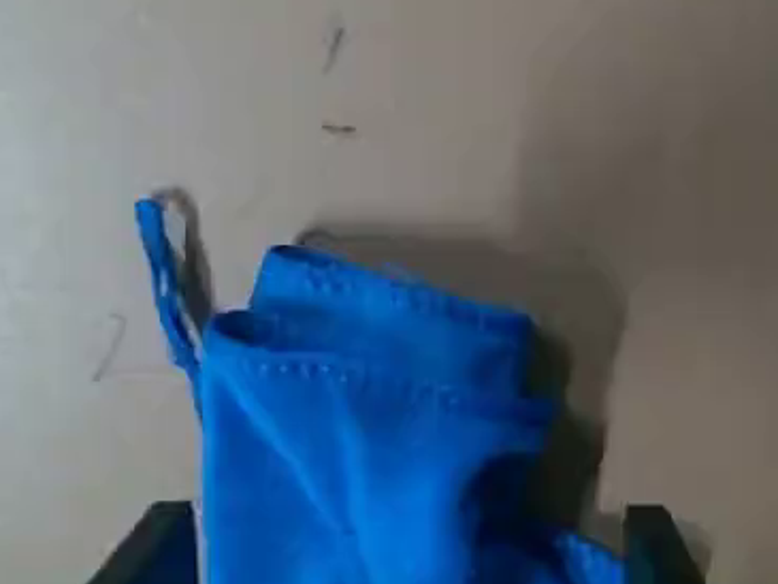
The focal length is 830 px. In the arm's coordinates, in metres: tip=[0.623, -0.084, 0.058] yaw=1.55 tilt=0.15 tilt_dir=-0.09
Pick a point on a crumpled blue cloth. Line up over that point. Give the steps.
Crumpled blue cloth: pixel (395, 482)
Where the gripper would land: (422, 465)
Offset right in the image ≈ -0.006 m
Offset up in the image ≈ -0.005 m
Image right, in the arm's axes = (cos(yaw), sin(yaw)) = (cos(1.55), sin(1.55)) = (0.021, 1.000)
Image up, in the arm's axes = (-sin(yaw), cos(yaw)) = (-1.000, 0.021)
Move = offset right * image right + offset up * image up = -0.006 * (0.021, 1.000) + (-0.005) * (-1.000, 0.021) = (0.005, -0.006) m
Target = tip + move = (0.623, -0.084) + (0.005, -0.006) = (0.628, -0.090) m
Length of the move = sqrt(0.005^2 + (-0.006)^2) = 0.008 m
Lined up to begin with (within 0.02 m)? 0.008 < 0.02, so yes
